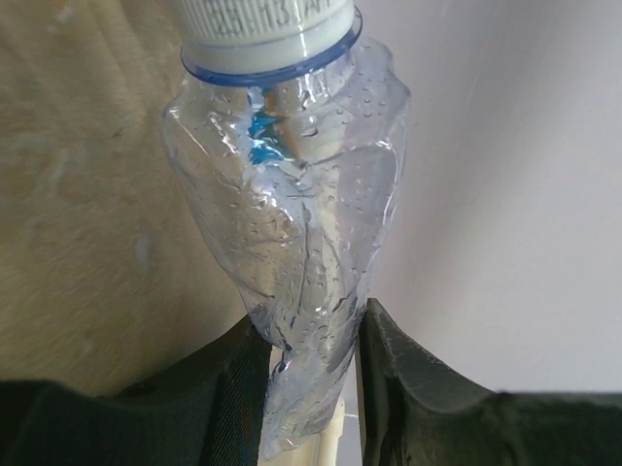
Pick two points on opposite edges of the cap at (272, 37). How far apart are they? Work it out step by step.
True size ≈ 3.1 cm
Endpoints: (182, 37), (342, 37)
Apparent size = 342 − 182 = 160 px
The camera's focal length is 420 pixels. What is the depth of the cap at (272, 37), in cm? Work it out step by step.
Distance from the camera = focal length × true size ÷ apparent size = 420 × 3.1 ÷ 160 = 8.1 cm
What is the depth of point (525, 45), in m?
0.168
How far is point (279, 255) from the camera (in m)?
0.098
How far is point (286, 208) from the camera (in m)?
0.092
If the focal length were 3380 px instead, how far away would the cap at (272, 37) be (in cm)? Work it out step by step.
Distance from the camera = focal length × true size ÷ apparent size = 3380 × 3.1 ÷ 160 = 65.5 cm
